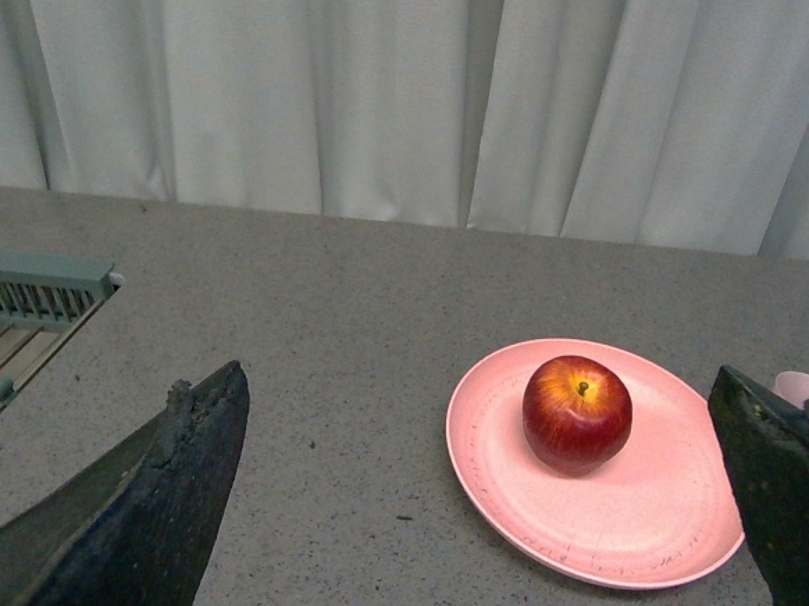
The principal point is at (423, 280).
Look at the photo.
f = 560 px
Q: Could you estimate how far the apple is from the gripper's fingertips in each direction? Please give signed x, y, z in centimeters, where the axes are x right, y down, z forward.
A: (9.8, 6.8, 28.8)
